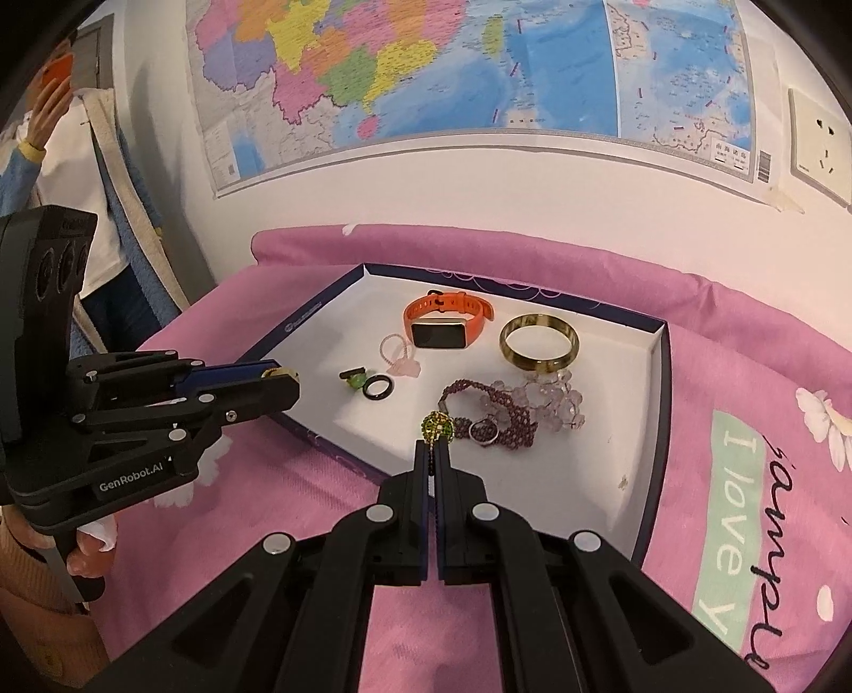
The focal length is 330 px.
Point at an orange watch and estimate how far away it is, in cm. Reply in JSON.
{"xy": [430, 333], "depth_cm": 24.7}
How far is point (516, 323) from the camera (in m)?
0.258
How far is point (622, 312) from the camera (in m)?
0.217
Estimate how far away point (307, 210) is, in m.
0.458
